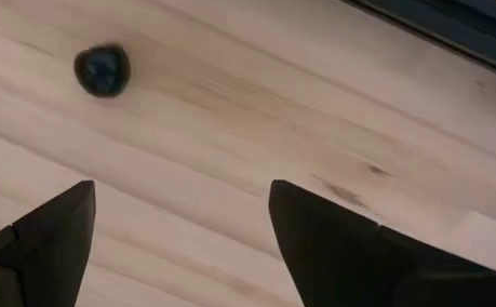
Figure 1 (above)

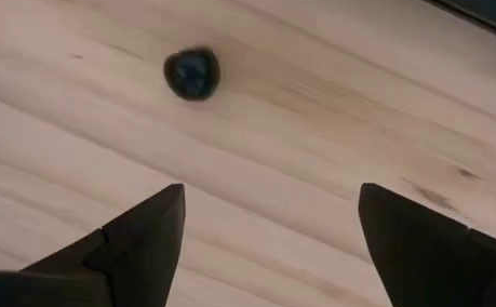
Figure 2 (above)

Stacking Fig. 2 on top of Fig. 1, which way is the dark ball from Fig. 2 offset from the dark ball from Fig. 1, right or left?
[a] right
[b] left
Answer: [a]
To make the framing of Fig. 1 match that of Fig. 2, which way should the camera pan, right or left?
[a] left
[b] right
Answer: [a]
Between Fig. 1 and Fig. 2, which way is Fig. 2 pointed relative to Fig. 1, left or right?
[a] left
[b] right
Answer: [a]
